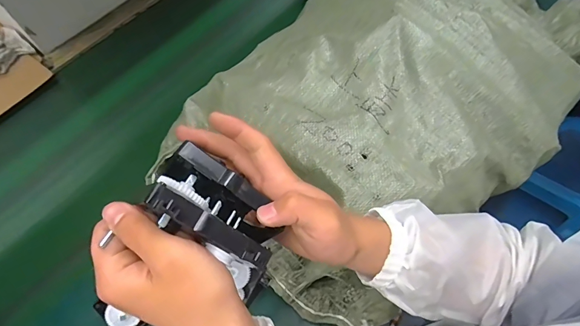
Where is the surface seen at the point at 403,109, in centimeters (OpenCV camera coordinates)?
(15.5, -7.3, 48.8)

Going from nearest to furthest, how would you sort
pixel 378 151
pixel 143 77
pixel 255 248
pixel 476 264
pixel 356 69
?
pixel 255 248, pixel 476 264, pixel 378 151, pixel 356 69, pixel 143 77

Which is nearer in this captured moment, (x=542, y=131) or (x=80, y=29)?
(x=542, y=131)

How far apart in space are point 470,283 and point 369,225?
0.387 ft

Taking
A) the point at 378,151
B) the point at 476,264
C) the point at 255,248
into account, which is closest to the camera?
the point at 255,248

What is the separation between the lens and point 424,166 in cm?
46.5

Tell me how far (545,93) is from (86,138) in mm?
738

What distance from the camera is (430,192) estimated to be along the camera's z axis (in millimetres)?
428

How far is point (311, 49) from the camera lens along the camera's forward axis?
0.523 m

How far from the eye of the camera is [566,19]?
61.6cm

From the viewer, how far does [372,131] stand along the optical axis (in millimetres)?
464

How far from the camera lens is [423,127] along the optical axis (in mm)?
482

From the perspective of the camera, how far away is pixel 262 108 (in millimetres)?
490

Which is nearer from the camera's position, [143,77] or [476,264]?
[476,264]

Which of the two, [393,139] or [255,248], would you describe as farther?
[393,139]

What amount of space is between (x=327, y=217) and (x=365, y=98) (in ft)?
0.891

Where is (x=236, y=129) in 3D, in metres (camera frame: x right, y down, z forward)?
(-0.040, -0.025, 0.269)

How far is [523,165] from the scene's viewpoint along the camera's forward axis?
490mm

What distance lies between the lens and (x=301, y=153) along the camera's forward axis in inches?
17.61

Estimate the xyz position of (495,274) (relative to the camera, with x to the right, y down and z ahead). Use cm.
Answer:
(20.2, 10.9, 35.2)

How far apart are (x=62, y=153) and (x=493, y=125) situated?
0.698m

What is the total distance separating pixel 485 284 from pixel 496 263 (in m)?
0.024

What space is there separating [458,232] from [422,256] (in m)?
0.054
